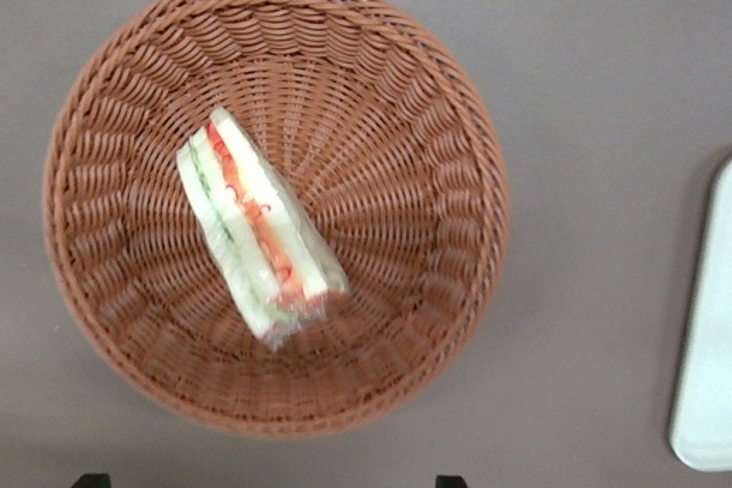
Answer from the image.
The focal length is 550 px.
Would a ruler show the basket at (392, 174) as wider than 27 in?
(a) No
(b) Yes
(a) No
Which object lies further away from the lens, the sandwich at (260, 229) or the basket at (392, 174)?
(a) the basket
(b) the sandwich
(a) the basket
